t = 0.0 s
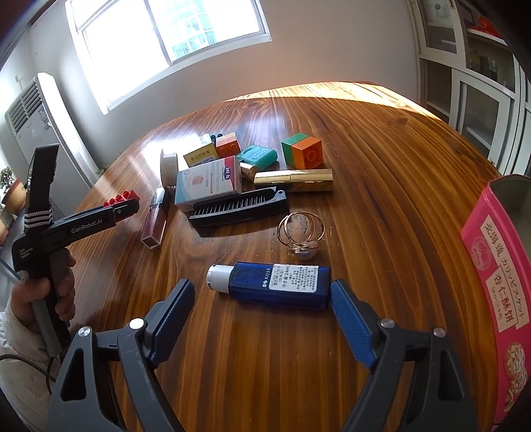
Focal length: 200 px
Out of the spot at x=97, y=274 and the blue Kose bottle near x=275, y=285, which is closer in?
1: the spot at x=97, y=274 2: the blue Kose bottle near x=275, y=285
2
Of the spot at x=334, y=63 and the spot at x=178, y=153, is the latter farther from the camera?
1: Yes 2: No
2
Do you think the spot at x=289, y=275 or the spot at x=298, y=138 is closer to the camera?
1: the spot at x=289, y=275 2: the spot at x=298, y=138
1
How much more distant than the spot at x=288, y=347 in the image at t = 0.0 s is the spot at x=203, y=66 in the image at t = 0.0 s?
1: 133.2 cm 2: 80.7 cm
2
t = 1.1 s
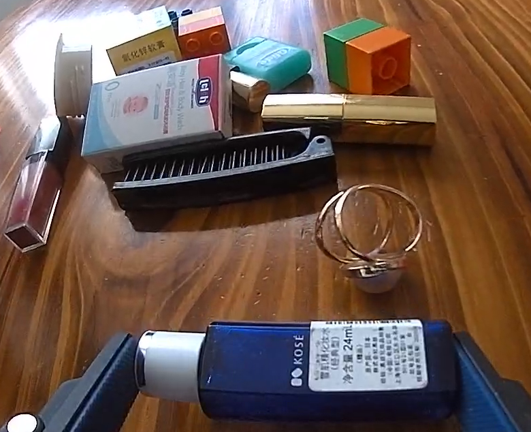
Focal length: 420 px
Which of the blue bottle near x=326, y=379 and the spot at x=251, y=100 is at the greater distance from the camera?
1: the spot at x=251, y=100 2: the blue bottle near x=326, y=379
1
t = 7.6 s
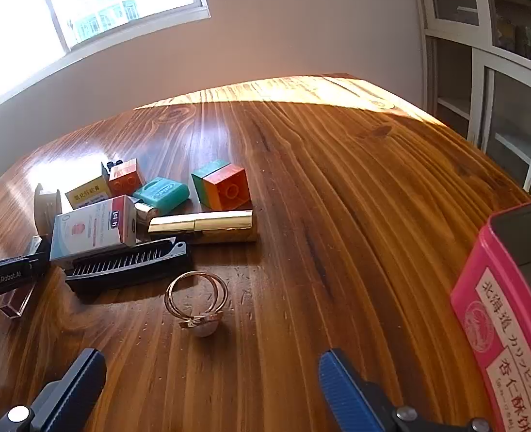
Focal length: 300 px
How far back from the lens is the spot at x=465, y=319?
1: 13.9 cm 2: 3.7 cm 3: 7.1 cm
1
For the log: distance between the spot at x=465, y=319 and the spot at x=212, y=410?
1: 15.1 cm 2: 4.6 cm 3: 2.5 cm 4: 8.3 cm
1
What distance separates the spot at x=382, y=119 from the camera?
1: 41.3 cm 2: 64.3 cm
1
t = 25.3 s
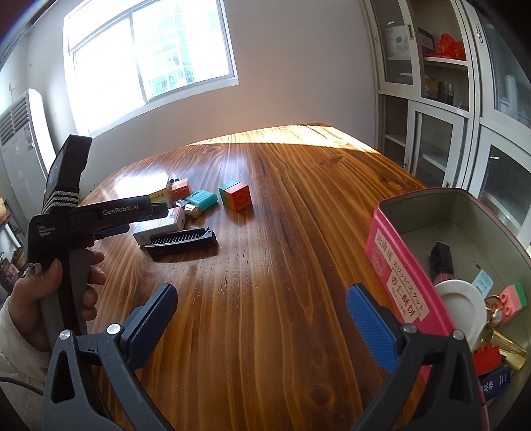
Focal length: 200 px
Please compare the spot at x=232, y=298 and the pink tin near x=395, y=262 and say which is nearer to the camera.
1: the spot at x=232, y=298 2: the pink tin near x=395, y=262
2
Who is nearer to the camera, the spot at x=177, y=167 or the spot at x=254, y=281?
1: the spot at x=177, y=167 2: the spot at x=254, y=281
2
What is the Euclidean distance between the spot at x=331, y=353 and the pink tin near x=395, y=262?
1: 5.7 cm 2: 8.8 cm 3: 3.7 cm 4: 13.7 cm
2
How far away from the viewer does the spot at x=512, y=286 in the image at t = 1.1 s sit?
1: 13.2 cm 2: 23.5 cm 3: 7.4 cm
1
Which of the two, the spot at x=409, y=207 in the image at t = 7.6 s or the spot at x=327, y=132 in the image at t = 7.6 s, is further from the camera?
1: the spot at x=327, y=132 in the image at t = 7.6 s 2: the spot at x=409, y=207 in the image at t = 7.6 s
1
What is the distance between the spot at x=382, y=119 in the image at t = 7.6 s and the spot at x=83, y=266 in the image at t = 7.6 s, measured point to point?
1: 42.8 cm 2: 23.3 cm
1
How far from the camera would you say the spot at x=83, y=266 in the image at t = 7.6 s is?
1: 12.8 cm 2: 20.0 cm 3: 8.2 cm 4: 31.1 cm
2
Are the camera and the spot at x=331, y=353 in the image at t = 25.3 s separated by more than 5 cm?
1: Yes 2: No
1
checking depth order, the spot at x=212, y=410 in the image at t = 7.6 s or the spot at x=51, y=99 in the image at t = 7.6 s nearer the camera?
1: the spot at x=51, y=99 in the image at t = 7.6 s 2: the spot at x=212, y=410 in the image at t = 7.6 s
2
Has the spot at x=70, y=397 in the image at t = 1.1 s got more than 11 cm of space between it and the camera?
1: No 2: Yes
1
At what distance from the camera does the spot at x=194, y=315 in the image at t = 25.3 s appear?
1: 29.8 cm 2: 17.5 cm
2
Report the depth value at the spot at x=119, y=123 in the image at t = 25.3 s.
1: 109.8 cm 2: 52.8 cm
1
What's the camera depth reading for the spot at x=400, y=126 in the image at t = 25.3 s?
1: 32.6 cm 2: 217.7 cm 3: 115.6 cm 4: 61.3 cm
3
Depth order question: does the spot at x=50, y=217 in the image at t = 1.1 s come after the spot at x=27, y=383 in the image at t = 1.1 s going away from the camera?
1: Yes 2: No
1
